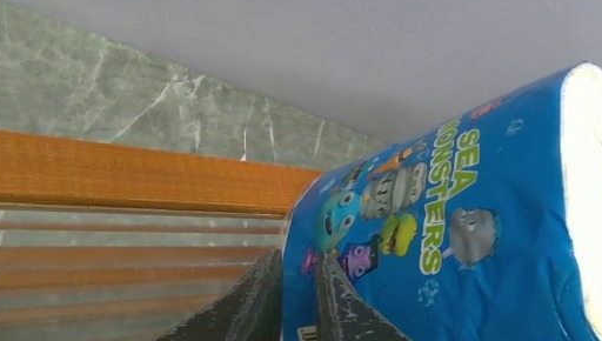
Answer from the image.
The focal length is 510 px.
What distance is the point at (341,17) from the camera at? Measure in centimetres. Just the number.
49.6
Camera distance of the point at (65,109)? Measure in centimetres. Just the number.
45.2
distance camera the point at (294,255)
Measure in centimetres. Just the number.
16.9
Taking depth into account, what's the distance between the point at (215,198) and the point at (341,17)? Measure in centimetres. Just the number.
36.9
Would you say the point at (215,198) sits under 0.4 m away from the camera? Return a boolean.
true
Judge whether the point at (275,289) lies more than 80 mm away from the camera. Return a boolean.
true
